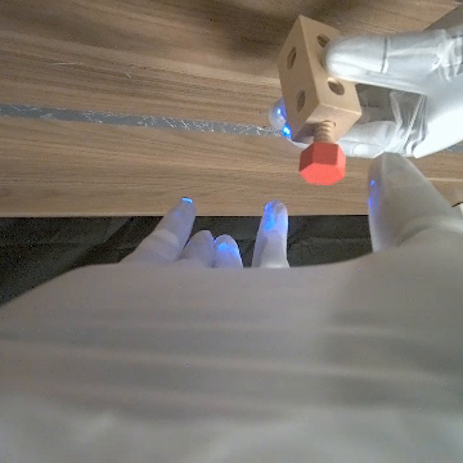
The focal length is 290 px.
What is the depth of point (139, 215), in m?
0.56
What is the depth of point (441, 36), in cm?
15.1
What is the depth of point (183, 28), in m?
0.27
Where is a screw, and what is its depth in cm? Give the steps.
Location: (322, 157)
Edges: (302, 153), (342, 153)
Apparent size = 342 - 302 = 40 px
Physical size ≈ 2.1 cm
Distance from the camera = focal length · physical size / apparent size = 290 · 2.1 / 40 = 15.2 cm
